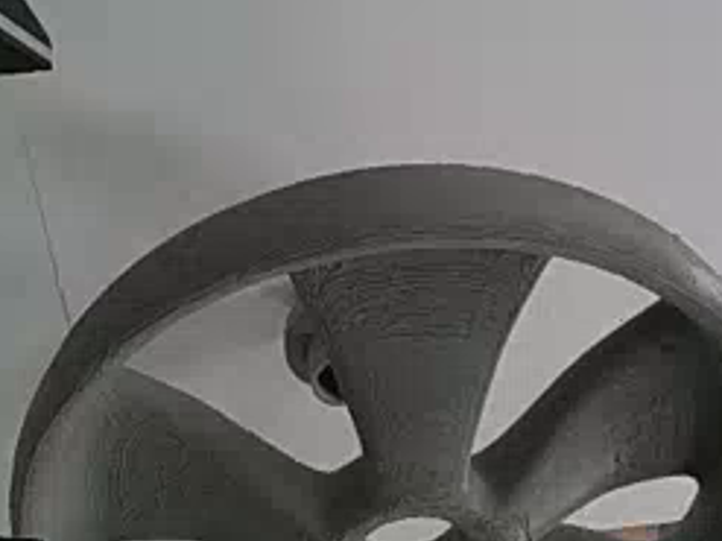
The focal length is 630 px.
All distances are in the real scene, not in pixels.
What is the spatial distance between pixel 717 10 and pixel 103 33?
0.402m

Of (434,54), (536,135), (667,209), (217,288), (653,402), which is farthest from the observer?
(667,209)

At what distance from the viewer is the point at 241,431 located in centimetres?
23.6

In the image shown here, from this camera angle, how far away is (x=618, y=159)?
0.471 metres

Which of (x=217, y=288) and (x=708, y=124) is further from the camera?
(x=708, y=124)

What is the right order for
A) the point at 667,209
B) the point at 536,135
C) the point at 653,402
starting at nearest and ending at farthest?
the point at 653,402
the point at 536,135
the point at 667,209

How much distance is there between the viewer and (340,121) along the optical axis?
43.3cm

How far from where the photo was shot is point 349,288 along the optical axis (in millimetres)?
185

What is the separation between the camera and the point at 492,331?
196mm

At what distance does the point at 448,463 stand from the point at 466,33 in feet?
1.002

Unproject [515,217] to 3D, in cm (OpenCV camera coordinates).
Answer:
(3.9, -1.3, 16.1)

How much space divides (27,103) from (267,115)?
152 millimetres

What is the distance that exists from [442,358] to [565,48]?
12.36 inches

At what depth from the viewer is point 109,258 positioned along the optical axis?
17.82 inches

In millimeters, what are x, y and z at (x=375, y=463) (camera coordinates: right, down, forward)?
(5, 66, 212)

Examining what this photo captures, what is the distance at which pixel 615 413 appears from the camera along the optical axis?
0.234 meters

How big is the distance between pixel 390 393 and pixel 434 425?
0.75 inches

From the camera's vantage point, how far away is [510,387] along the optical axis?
0.547 m

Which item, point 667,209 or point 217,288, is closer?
point 217,288

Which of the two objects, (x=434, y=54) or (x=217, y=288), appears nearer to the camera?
(x=217, y=288)

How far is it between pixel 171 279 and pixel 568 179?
0.374m

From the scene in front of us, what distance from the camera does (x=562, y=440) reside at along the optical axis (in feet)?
0.761

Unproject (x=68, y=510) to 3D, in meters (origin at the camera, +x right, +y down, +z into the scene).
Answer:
(-0.106, 0.087, 0.222)
